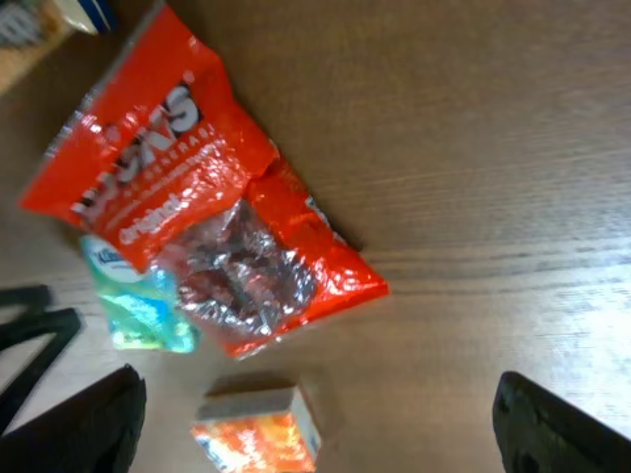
Query: Compute the depth of the surface at <497, 78> in camera coordinates. Give it in cm. Reply in plain English.
Result: The camera is separated from the surface at <497, 78> by 18.4 cm.
Query: does the camera sit more than 61 cm from the surface at <450, 442>
Result: Nope.
Query: What depth would a depth sensor at the camera report for the surface at <400, 225>? Give it in cm. Reply in plain English.
Result: The distance between the lens and the surface at <400, 225> is 22.0 cm.
Query: Looking at this photo, what's the depth of the surface at <489, 172>? Give it in cm. Reply in plain English.
Result: By my estimate, the surface at <489, 172> is 20.1 cm from the camera.
Query: Which is closer to the camera if you compare the surface at <47, 442> and the surface at <381, 398>? Reply in plain English.
Result: Weighing the surface at <47, 442> against the surface at <381, 398> for camera distance, the nearer is the surface at <47, 442>.
Query: If I'm looking through this camera, how far away is the surface at <537, 426>? Give it in cm. Reply in plain English.
Result: The surface at <537, 426> is at a depth of 7.6 cm.
